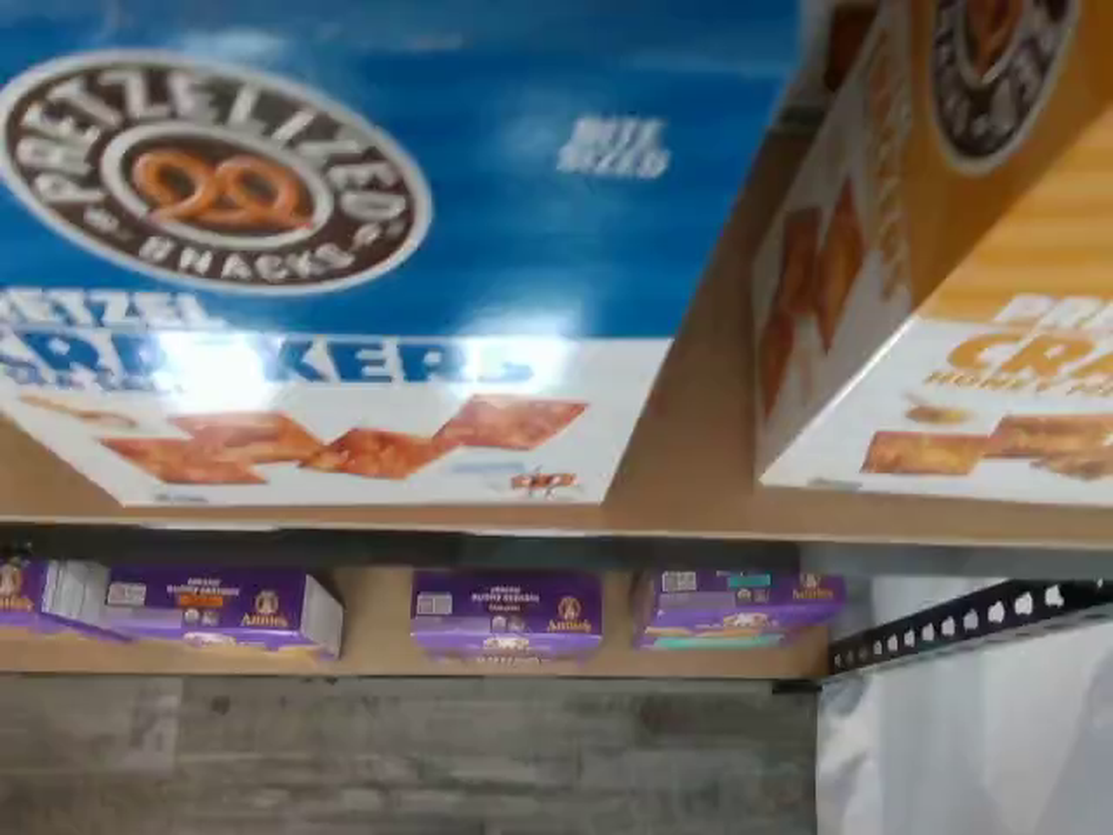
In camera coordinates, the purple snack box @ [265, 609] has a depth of 0.744 metres.
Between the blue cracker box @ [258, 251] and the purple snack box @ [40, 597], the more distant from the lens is the purple snack box.
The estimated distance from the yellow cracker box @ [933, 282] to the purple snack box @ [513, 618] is 0.592 metres.
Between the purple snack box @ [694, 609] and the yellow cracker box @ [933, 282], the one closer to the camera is the yellow cracker box.
